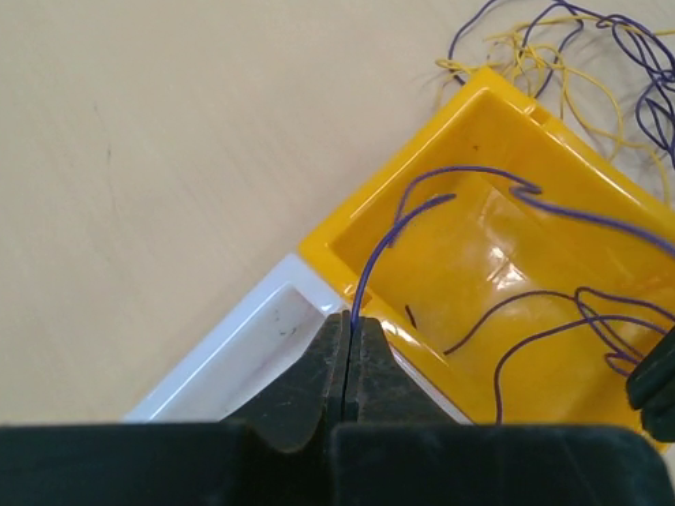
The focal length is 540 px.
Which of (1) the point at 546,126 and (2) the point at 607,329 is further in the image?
(2) the point at 607,329

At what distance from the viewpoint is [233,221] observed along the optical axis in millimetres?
311

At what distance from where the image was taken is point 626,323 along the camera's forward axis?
10.40 inches

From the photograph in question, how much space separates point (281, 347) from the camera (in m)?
0.25

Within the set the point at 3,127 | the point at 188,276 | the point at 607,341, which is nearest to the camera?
the point at 607,341

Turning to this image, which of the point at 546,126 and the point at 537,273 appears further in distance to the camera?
the point at 537,273

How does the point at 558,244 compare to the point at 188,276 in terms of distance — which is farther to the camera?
the point at 188,276

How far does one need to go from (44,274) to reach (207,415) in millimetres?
149

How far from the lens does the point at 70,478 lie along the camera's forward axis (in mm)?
33

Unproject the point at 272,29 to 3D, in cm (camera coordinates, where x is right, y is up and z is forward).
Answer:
(-4.1, 14.1, 34.2)

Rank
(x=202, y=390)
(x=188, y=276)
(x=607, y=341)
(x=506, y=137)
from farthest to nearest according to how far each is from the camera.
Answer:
(x=188, y=276) → (x=607, y=341) → (x=506, y=137) → (x=202, y=390)

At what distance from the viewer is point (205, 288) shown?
0.994 feet

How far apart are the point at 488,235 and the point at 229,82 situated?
18.3 centimetres

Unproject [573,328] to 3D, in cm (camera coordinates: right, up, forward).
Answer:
(12.4, -3.9, 27.1)

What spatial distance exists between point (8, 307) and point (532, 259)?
0.966 feet

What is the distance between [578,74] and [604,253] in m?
0.12

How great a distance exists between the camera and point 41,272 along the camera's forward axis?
0.32m

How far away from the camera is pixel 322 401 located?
0.281ft

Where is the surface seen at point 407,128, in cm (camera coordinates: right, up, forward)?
(4.1, 7.3, 31.5)

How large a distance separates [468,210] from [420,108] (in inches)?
2.79

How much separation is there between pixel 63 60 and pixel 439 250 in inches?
10.50

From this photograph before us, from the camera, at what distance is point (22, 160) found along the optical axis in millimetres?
337

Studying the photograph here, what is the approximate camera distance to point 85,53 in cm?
35.2
